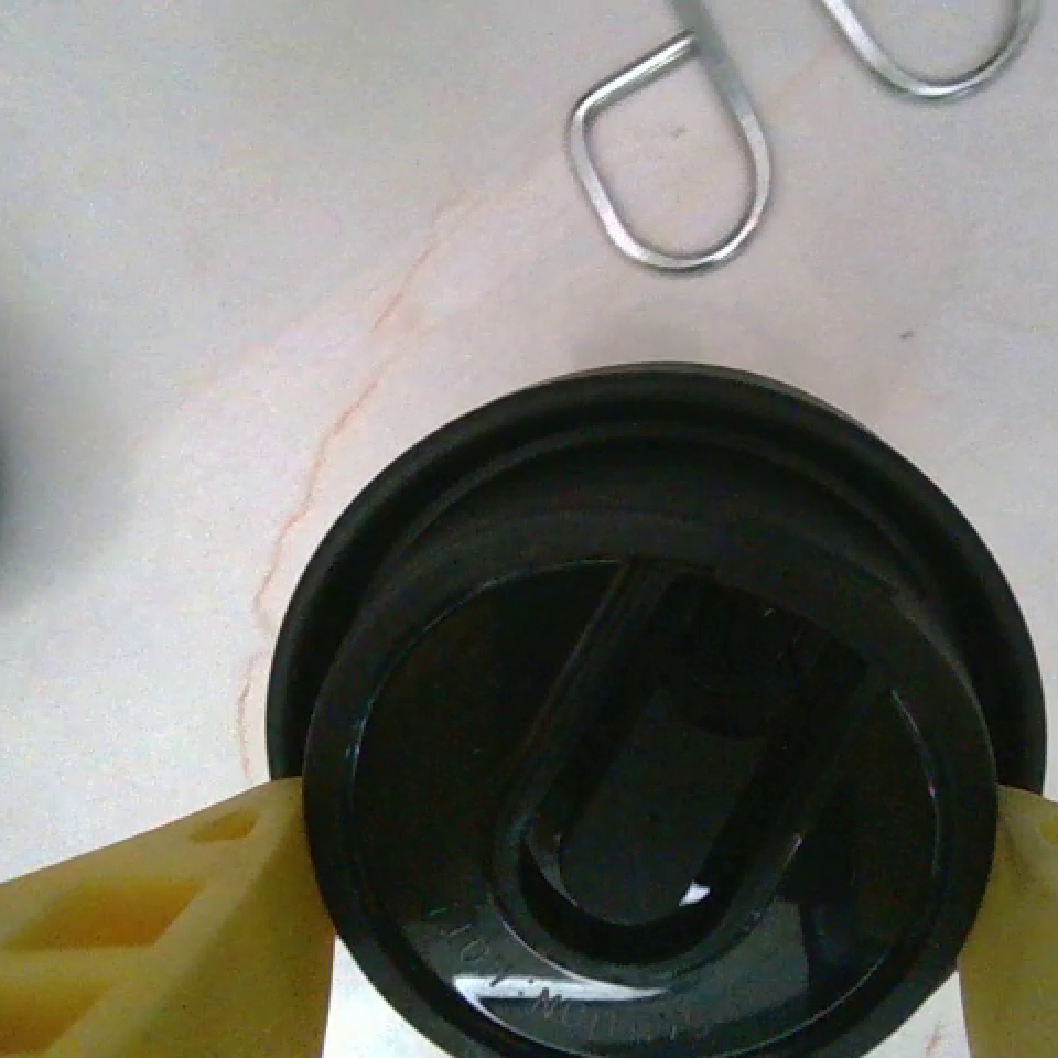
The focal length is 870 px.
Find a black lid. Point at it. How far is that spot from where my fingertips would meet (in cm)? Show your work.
Where the fingertips would meet: pixel (649, 838), depth ≈ 9.4 cm
Black lid: pixel (653, 682), depth ≈ 8.4 cm
Forward = object depth - fingertip depth = 8.4 - 9.4 = -1.0 cm
Right of the fingertips ≈ 0.0 cm
Down from the fingertips ≈ -1.9 cm
Total distance = sqrt(forward^2 + right^2 + down^2) = sqrt((-1.0)^2 + 0.0^2 + (-1.9)^2) = 2.1 cm
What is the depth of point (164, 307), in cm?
19.7
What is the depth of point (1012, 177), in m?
0.193
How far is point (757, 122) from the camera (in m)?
0.188
